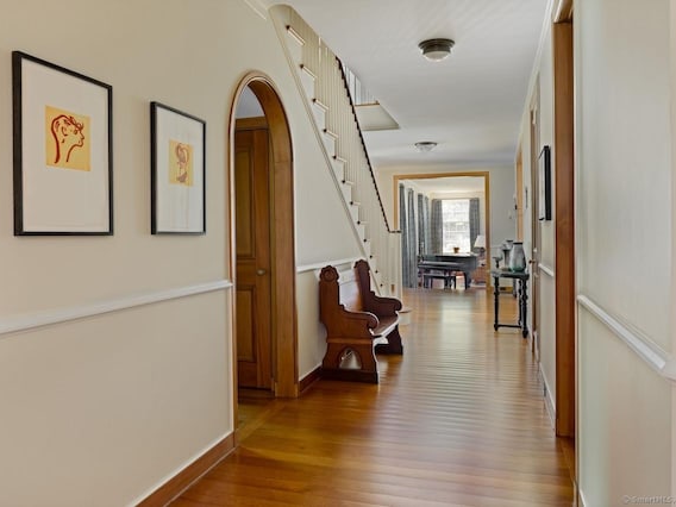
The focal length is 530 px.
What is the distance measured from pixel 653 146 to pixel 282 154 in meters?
2.78

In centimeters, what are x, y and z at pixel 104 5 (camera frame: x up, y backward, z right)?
(91, -195, -86)

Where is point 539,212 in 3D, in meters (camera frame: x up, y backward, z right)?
(0.30, -3.84, 1.46)

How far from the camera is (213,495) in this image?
237 centimetres

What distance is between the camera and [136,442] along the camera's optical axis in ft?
7.00

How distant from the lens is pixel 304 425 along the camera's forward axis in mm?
3230

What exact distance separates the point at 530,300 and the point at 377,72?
2.85 metres

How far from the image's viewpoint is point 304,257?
3.97 metres

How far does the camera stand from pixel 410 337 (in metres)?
5.87

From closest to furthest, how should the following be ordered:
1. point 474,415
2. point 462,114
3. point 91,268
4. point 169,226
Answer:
1. point 91,268
2. point 169,226
3. point 474,415
4. point 462,114

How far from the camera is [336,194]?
4.71m

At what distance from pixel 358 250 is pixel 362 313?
4.33 feet

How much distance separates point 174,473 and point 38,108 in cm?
161

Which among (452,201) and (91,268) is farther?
(452,201)

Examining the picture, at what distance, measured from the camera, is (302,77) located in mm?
3926

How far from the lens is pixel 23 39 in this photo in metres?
1.62

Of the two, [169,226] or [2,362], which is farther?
[169,226]

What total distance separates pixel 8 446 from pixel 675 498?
174 cm

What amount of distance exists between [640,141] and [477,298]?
8145 mm

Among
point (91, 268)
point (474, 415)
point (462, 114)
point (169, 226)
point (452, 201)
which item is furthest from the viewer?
point (452, 201)

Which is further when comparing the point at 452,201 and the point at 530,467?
the point at 452,201

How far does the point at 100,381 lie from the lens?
1.94m

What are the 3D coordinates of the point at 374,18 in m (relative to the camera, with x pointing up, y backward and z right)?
(1.50, -3.38, 0.23)
